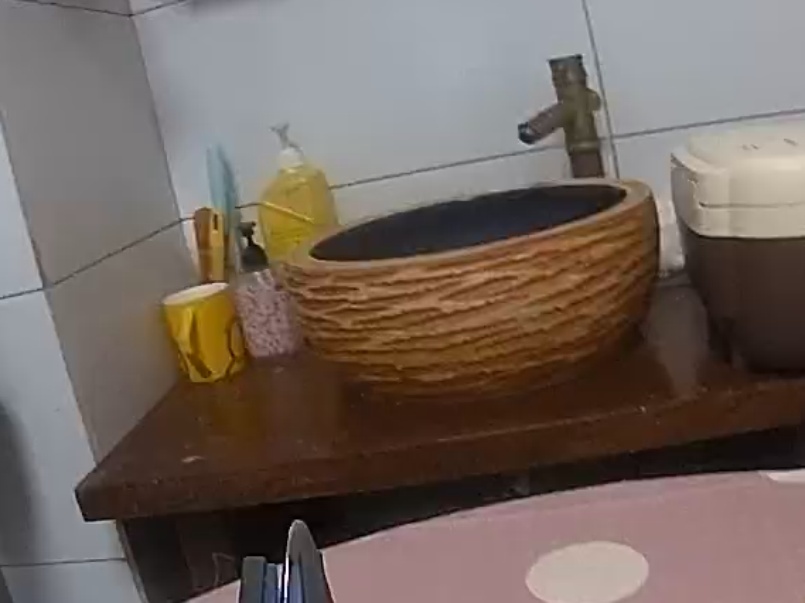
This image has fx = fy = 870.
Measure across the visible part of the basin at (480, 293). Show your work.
Real size ≈ 33.8 cm
Edge pixels: (303, 327), (655, 262)
Apparent size = √((655 − 303)² + (327 − 262)²) = 358 px
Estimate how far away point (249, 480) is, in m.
0.76
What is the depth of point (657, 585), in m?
0.44
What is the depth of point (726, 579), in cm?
42.0
